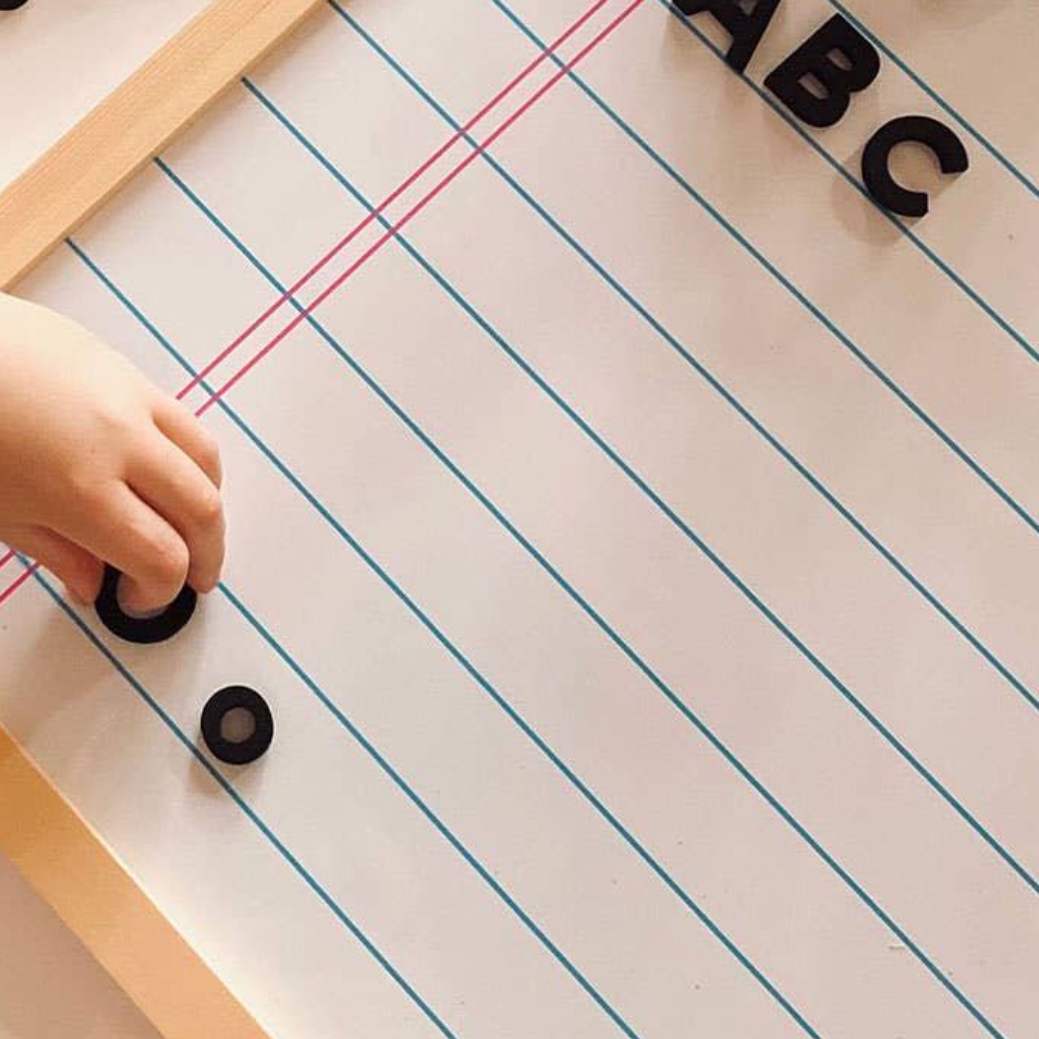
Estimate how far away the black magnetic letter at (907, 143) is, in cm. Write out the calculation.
Endpoints: (948, 125), (874, 205)
Actual size ≈ 3.5 cm
Apparent size = √((948 - 874)² + (205 - 125)²) = 109 px
Focal length ≈ 1860 px
Depth = focal length · actual size / apparent size = 1860 · 3.5 / 109 = 59.7 cm
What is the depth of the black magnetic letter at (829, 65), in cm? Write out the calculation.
Endpoints: (789, 113), (866, 36)
Actual size ≈ 3.6 cm
Apparent size = √((866 - 789)² + (113 - 36)²) = 109 px
Depth = focal length · actual size / apparent size = 1860 · 3.6 / 109 = 61.4 cm
